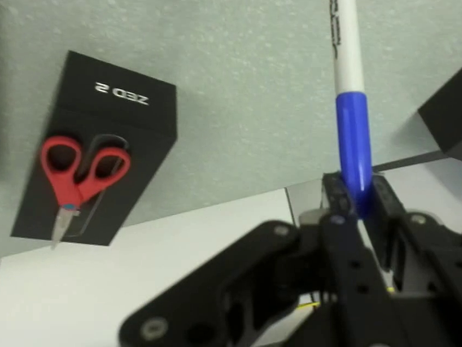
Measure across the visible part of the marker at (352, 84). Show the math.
True size: about 1.1 cm
Opposite edges: (335, 86), (363, 84)
Apparent size = sqrt((363 - 335)^2 + (86 - 84)^2) = 28 px
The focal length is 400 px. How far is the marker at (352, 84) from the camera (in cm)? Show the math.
Distance = focal length * true size / apparent size = 400 * 1.1 / 28 = 15.7 cm
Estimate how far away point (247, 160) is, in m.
0.518
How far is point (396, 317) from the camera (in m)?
0.078
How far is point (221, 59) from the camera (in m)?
0.393
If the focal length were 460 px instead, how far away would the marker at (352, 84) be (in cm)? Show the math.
Distance = focal length * true size / apparent size = 460 * 1.1 / 28 = 18.1 cm
